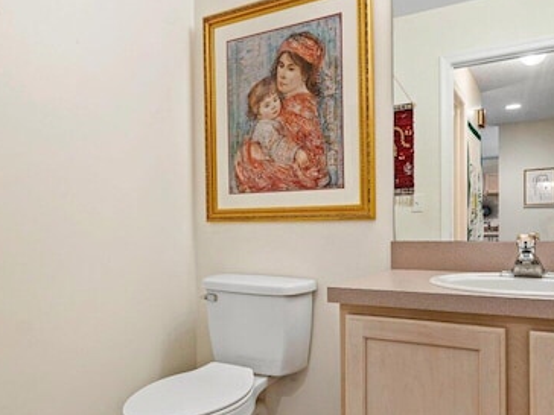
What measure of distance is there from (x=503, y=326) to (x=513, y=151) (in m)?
0.79

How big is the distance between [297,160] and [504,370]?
115cm

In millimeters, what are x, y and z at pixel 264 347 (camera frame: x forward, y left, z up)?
(1785, 47, -535)

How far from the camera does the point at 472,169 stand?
1.67 meters

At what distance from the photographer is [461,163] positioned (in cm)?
168

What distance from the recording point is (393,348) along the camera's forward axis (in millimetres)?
1182

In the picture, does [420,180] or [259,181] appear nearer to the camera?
[420,180]

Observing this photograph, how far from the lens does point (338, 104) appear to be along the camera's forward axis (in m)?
1.86

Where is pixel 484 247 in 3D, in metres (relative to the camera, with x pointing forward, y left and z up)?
(1.58, -0.71, -0.14)

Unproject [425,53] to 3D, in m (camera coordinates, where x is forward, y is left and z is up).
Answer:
(1.73, -0.54, 0.55)

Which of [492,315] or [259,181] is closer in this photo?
[492,315]

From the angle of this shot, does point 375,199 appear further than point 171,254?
No

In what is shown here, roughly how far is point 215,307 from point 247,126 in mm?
782

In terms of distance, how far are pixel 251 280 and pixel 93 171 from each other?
2.37 feet

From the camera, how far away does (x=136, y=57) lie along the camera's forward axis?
6.53ft

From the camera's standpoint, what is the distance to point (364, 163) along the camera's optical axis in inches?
70.3

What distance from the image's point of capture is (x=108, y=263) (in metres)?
1.84

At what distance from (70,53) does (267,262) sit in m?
1.07

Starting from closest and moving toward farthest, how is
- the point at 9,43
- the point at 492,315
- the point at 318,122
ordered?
1. the point at 492,315
2. the point at 9,43
3. the point at 318,122

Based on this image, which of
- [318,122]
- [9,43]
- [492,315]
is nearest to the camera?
[492,315]

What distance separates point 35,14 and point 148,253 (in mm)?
939

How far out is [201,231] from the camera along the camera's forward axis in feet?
7.29

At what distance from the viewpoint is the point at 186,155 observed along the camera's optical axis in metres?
2.21
